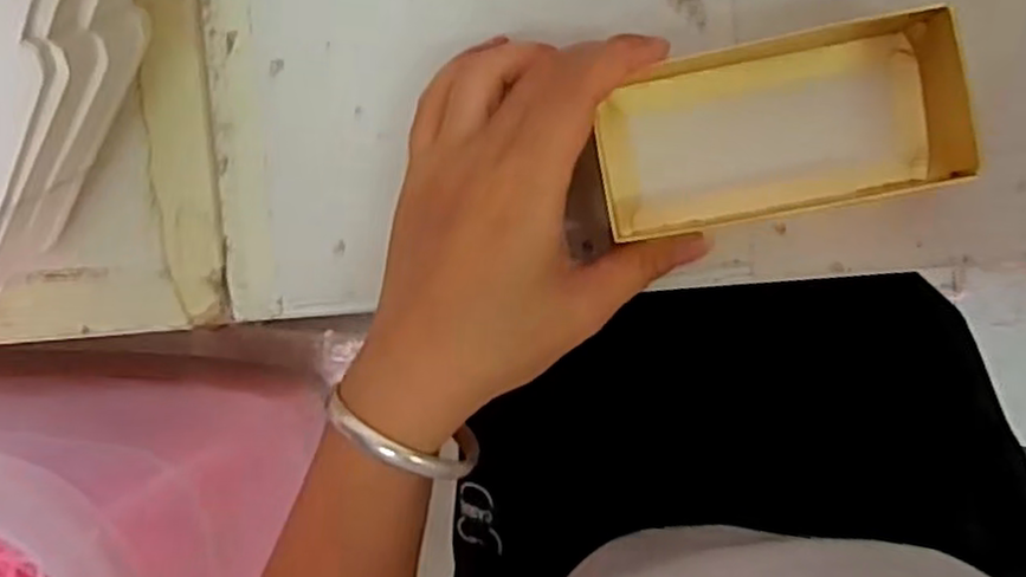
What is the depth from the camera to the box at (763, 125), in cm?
29.2
